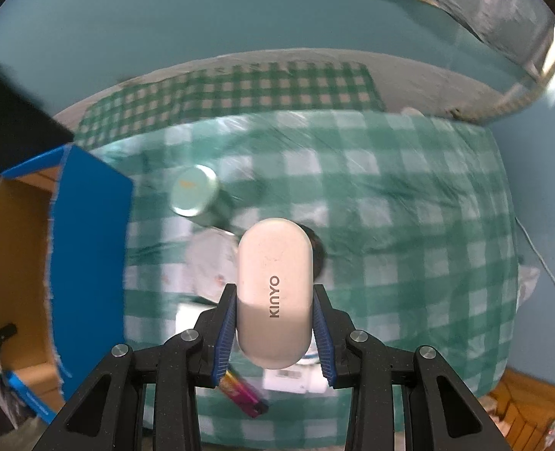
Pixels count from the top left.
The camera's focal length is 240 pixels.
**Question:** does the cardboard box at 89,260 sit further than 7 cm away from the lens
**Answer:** yes

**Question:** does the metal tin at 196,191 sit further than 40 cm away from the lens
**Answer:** no

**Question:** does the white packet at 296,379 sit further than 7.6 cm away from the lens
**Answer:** yes

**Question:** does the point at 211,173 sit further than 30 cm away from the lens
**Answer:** no

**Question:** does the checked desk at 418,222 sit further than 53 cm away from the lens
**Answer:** no

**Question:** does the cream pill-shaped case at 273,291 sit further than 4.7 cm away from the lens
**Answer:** yes

